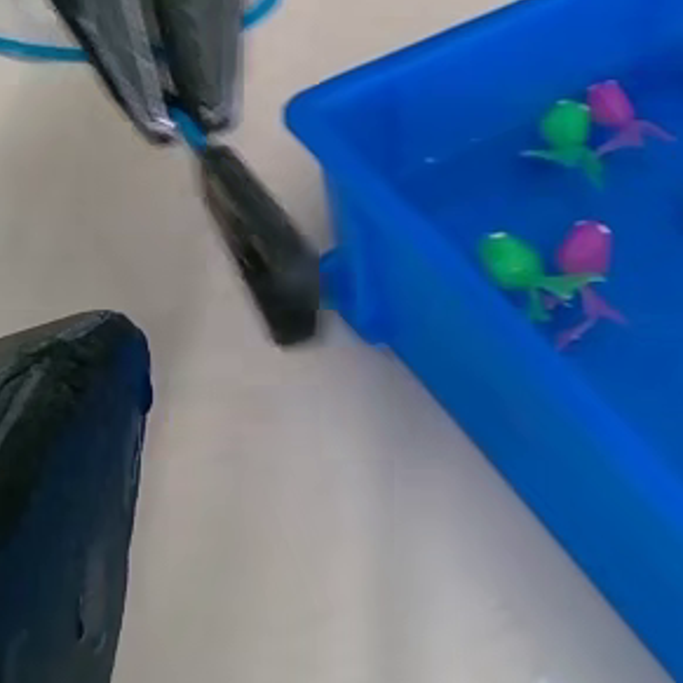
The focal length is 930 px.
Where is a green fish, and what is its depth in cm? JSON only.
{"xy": [512, 261], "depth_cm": 29.7}
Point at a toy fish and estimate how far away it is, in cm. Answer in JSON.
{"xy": [585, 254], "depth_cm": 29.7}
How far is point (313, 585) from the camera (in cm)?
26.1
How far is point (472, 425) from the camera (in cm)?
27.8
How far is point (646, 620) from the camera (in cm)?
23.7
